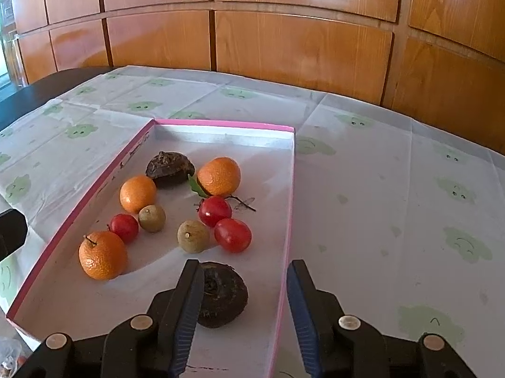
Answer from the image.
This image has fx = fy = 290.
Input: Suppose the small red tomato at x=231, y=232 is pushed on its right side, camera view. Does it slide toward the red fruit at x=123, y=226? Answer in JSON.
Output: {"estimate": "yes"}
Input: If the small red tomato at x=231, y=232 were shoved sideways into the red fruit at x=123, y=226, which side of the small red tomato at x=231, y=232 would take the hit, right or left, as the camera sees it? Answer in JSON.
Output: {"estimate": "left"}
Input: Is the cloth at x=425, y=230 farther from the right or left edge of the photo? Answer in JSON.
Output: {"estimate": "left"}
